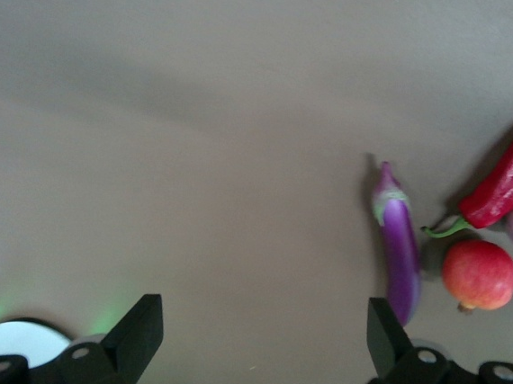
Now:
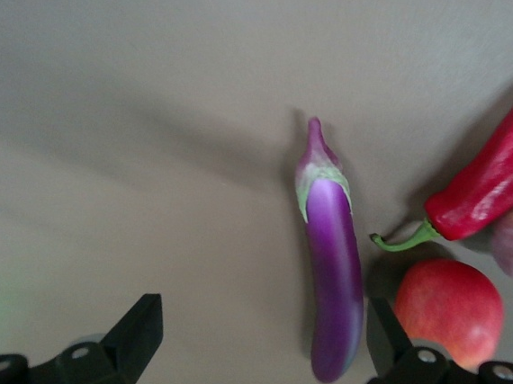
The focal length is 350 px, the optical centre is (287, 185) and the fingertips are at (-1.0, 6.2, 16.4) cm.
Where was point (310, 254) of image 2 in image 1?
[384, 244]
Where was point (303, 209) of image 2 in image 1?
[380, 218]
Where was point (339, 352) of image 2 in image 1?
[407, 305]
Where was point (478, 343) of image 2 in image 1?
[501, 293]
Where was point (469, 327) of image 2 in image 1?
[494, 283]
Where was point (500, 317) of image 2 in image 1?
out of view
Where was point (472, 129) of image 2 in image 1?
[485, 155]
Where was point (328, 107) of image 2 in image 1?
[390, 150]
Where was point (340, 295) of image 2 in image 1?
[406, 270]
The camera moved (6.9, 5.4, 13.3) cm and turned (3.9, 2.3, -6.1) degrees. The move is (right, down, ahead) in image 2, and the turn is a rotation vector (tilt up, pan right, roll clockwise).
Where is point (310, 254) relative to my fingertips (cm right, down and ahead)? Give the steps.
In image 1: (384, 244)
Lens distortion: small
Corrected for the turn = (384, 244) rotated by (-3.9, -2.3, 6.1) degrees = (362, 277)
Parallax in x = 362 - 310 = 52 px
Pixels from centre = 362 - 287 = 75 px
Depth = (focal length * move right - pixels from centre * move ahead) / parallax = (350 * 6.9 - 75 * 13.3) / 52 = (2415 - 997.5) / 52 = 1417.5 / 52 = 27.3 cm
Right of the camera = (x - centre x) * depth / focal length = (310 - 287) * 27.3 / 350 = 1.8 cm
Down from the camera = (y - centre y) * depth / focal length = (254 - 185) * 27.3 / 350 = 5.4 cm
From the fingertips = (right, down, depth) - fingertips = (1.8, 5.4, 27.3) - (-1.0, 6.2, 16.4) = (2.8, -0.8, 10.9) cm
Between the fingers? no
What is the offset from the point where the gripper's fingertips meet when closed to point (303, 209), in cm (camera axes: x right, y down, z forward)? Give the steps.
In image 1: (380, 218)
Lens distortion: small
Corrected for the turn = (380, 218) rotated by (-3.9, -2.3, 6.1) degrees = (361, 251)
Parallax in x = 361 - 303 = 58 px
Pixels from centre = 361 - 287 = 74 px
Depth = (focal length * move right - pixels from centre * move ahead) / parallax = (350 * 6.9 - 74 * 13.3) / 58 = (2415 - 984.2) / 58 = 1430.8 / 58 = 24.7 cm
Right of the camera = (x - centre x) * depth / focal length = (303 - 287) * 24.7 / 350 = 1.1 cm
Down from the camera = (y - centre y) * depth / focal length = (209 - 185) * 24.7 / 350 = 1.7 cm
From the fingertips = (right, down, depth) - fingertips = (1.1, 1.7, 24.7) - (-1.0, 6.2, 16.4) = (2.1, -4.5, 8.3) cm
Between the fingers? no
